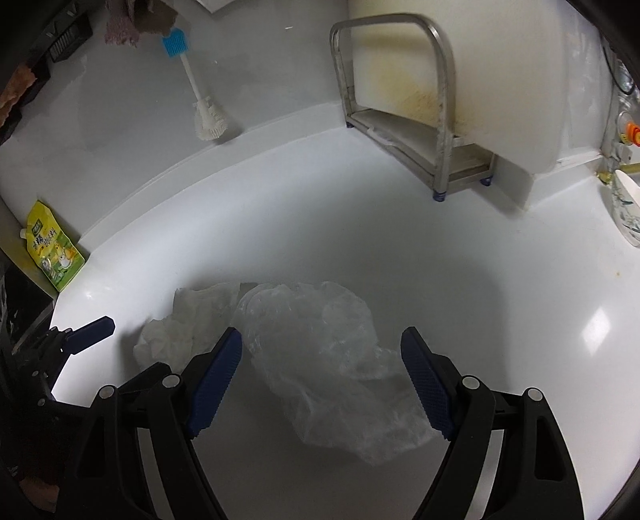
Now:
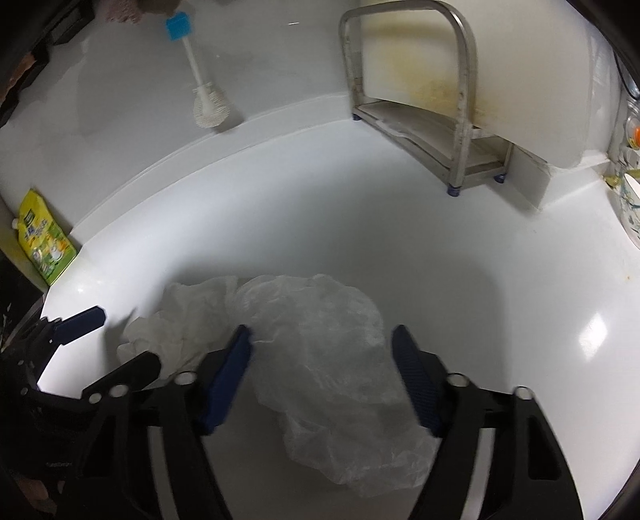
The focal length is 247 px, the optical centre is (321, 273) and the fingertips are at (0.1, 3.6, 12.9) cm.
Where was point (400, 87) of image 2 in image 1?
[388, 96]
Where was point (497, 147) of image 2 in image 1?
[482, 152]
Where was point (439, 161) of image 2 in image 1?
[424, 168]
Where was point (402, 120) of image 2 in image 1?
[392, 128]
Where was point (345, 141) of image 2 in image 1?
[339, 149]
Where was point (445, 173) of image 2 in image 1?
[430, 180]
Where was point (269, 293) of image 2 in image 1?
[270, 298]
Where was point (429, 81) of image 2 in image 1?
[414, 91]
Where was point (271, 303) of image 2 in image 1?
[271, 307]
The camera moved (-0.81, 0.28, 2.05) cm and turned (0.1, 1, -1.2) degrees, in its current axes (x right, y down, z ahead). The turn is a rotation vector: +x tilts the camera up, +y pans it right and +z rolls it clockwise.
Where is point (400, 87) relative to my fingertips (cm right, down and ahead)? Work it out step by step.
Same point in image 1: (388, 96)
Lens distortion: too large to triangulate
Depth by eye ≈ 18.7 cm
Right of the camera ≈ 8.0 cm
Down from the camera ≈ -18.8 cm
Offset = (right, down, depth) - fingertips = (8.0, -18.8, 18.7) - (0.1, 3.6, 12.9) = (7.9, -22.4, 5.8) cm
Between the fingers? no
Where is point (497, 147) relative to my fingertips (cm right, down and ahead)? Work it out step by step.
Same point in image 1: (482, 152)
Lens distortion: too large to triangulate
Depth by eye ≈ 17.2 cm
Right of the camera ≈ 17.3 cm
Down from the camera ≈ -12.3 cm
Offset = (right, down, depth) - fingertips = (17.3, -12.3, 17.2) - (0.1, 3.6, 12.9) = (17.2, -15.9, 4.3) cm
Between the fingers? no
